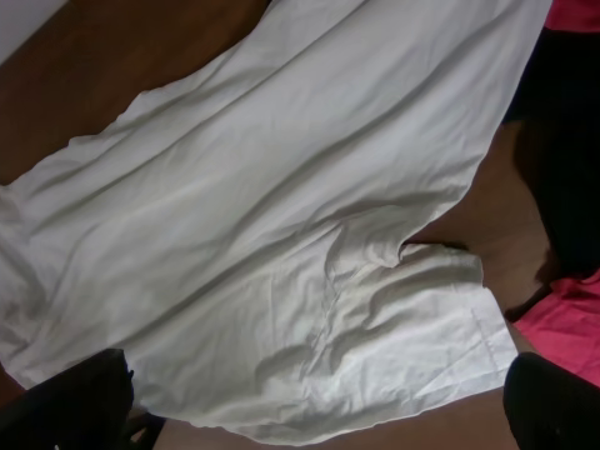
Prompt: How far forward, along the gripper's axis, is the white garment at (189, 244) from the tips of the jaws? Use mm.
Response: 297

Prompt: How far sideways, vertically and forward or back is the black garment at (598, 89) from the tool tip? Use mm.
Response: right by 198, up by 40, forward by 229

Prompt: Work out how far left or right the white garment at (189, 244) is from the claw. Use mm.
Response: left by 134

